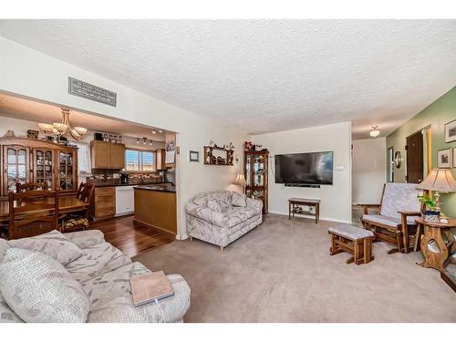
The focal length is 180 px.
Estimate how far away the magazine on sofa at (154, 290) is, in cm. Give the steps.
Edge pixels: (131, 293), (170, 280)
True size ≈ 24.3 cm
Size in pixels = √((170 − 131)² + (293 − 280)²) = 41 px
Depth = focal length × true size / size in pixels = 180 × 24.3 / 41 = 106.7 cm
